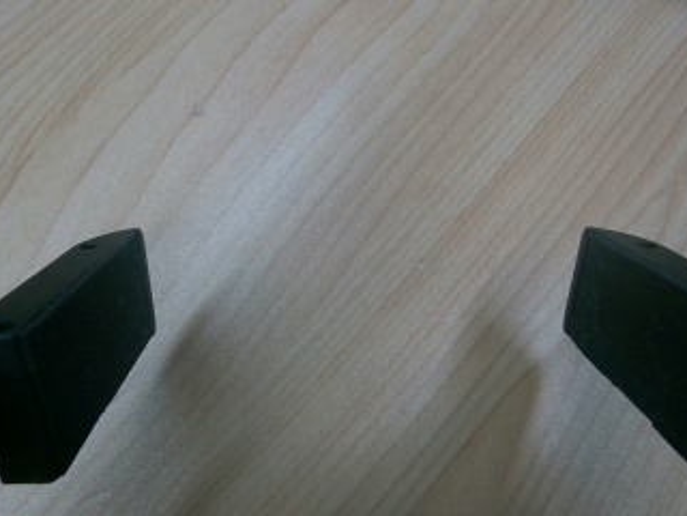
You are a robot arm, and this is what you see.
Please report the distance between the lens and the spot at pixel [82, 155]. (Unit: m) It's roughly 0.121 m from the lens.
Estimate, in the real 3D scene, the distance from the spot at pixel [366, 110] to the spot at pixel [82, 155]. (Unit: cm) Best guess: 7.8 cm.
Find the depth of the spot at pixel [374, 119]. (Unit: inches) The spot at pixel [374, 119] sits about 5.1 in away.
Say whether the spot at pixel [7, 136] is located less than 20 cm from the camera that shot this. yes
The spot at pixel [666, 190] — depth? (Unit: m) Roughly 0.127 m from the viewpoint.
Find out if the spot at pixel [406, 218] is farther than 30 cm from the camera no
